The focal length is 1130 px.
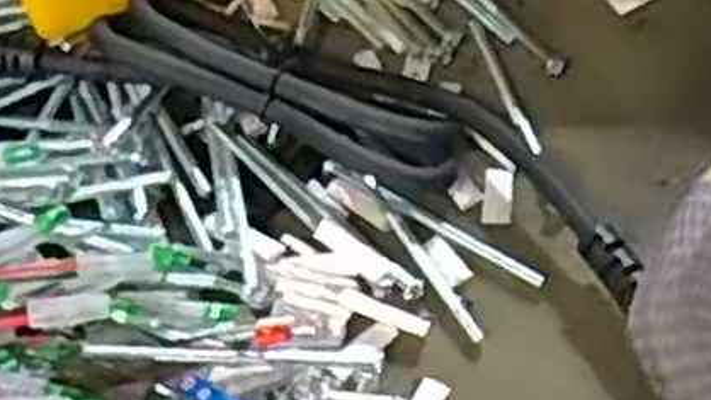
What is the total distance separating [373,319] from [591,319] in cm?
5.5

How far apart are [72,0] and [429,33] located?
0.100 metres

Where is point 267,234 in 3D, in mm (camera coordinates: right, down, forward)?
(-23, 9, 307)

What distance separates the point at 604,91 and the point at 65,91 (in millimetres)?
155

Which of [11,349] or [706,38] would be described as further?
[706,38]

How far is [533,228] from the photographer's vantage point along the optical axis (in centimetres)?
29.9

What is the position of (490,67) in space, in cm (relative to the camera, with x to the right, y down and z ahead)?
(3.9, -3.9, 33.0)

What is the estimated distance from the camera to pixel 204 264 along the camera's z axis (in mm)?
301

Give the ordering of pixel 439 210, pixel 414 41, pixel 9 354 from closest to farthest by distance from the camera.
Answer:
pixel 9 354 → pixel 439 210 → pixel 414 41

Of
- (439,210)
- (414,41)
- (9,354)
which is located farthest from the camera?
(414,41)

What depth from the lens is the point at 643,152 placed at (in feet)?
1.010

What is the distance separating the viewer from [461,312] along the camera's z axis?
28.8 centimetres

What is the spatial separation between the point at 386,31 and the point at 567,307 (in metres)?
0.105

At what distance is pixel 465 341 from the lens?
11.18 inches

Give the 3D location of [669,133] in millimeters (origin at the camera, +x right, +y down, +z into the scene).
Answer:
(88, -19, 311)

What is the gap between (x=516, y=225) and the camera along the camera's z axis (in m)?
0.300

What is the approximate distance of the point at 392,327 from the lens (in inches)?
11.30

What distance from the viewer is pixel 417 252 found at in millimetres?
295

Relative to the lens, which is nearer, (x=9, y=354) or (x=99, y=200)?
(x=9, y=354)

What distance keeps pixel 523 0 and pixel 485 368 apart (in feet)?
0.396

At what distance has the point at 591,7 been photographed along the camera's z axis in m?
0.335
